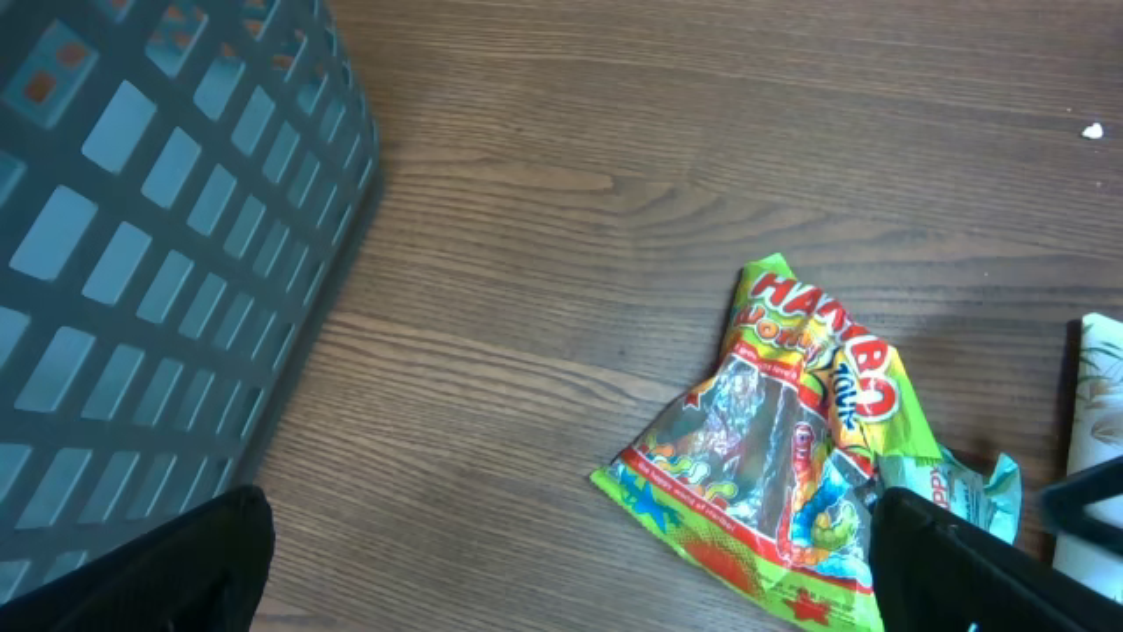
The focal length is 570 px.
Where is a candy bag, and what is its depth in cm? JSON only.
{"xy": [743, 476], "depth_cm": 26.7}
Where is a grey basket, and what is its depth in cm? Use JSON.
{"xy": [188, 137], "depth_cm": 19.6}
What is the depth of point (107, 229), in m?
0.177
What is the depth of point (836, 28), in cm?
38.2
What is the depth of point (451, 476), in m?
0.315
